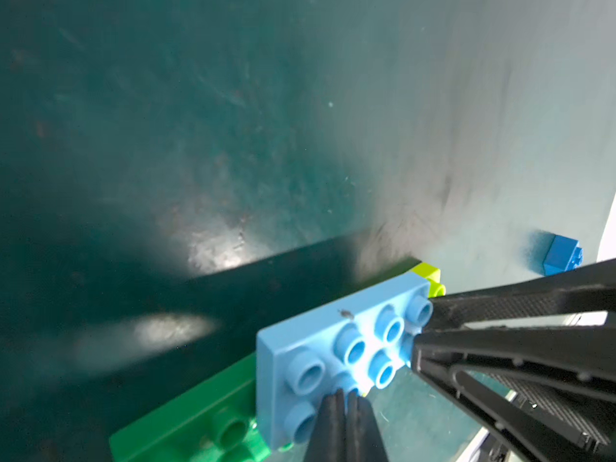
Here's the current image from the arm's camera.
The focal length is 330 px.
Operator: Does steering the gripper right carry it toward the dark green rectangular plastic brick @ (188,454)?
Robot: nope
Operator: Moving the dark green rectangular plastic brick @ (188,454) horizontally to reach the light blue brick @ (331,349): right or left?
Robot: right
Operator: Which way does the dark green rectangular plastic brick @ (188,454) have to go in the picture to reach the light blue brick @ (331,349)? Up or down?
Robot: up
